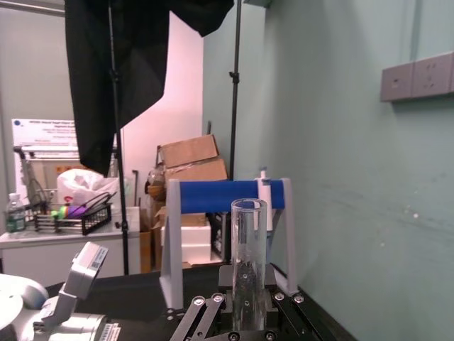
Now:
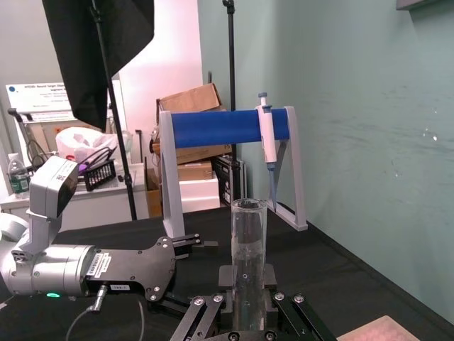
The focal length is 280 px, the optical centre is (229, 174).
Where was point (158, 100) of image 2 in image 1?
[159, 147]
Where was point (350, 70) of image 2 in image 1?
[340, 143]
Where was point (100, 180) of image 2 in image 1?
[96, 223]
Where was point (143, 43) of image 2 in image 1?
[153, 100]
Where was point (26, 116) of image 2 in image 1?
[29, 153]
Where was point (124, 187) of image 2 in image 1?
[119, 233]
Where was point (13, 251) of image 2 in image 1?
[34, 322]
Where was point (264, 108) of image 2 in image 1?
[263, 181]
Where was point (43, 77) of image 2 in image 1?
[50, 112]
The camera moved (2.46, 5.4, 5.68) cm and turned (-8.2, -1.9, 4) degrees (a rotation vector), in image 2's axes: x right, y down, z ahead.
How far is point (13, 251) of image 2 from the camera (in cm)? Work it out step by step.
Same point in image 1: (34, 322)
Lens distortion: small
Without the rotation = (34, 322) rotated by (8.2, 1.9, -4) degrees = (68, 283)
Parallax in x = 68 - 13 = 55 px
Pixels from centre = 68 - 229 = -161 px
Depth = (focal length * move right - pixels from centre * move ahead) / parallax = (280 * 2.46 - (-161) * 5.68) / 55 = (688.8 - (-914.48)) / 55 = 1603.28 / 55 = 29.2 cm
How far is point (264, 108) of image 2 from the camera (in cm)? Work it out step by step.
Same point in image 1: (263, 181)
Lens distortion: small
Without the rotation = (263, 181) rotated by (8.2, 1.9, -4) degrees = (272, 138)
Parallax in y = 138 - 108 = 30 px
Pixels from centre = 138 - 174 = -36 px
Depth = (focal length * move down - pixels from centre * move ahead) / parallax = (280 * 5.4 - (-36) * 5.68) / 30 = (1512 - (-204.48)) / 30 = 1716.48 / 30 = 57.2 cm
